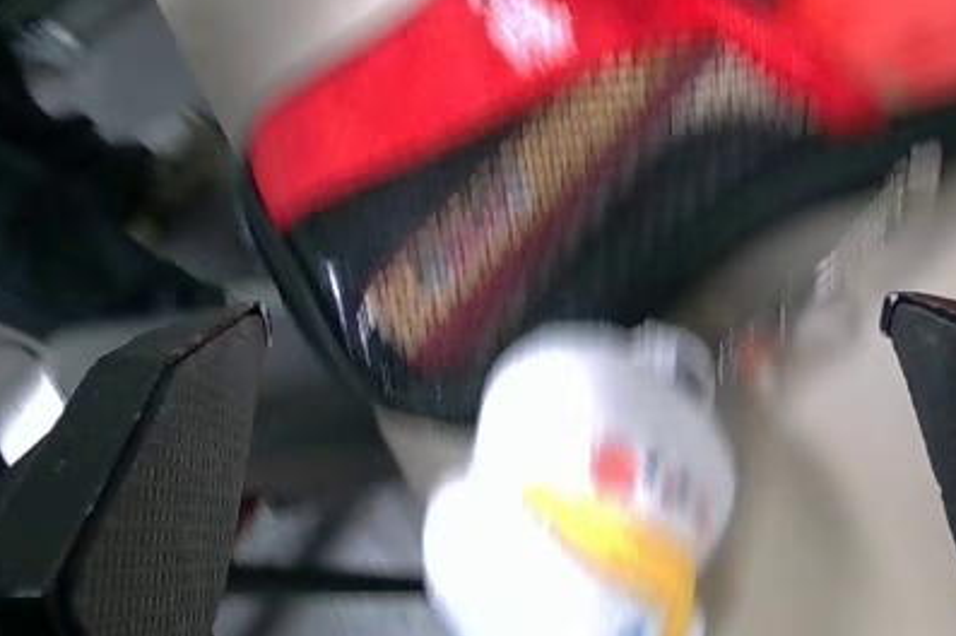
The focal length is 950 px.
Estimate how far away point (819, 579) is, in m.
0.187
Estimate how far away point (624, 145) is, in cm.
20.9
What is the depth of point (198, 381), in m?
0.083
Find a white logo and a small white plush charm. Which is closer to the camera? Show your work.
White logo: at (528, 27), depth ≈ 23.2 cm
Small white plush charm: at (576, 528), depth ≈ 16.9 cm
Depths: 16.9 < 23.2
Closer to the camera: small white plush charm
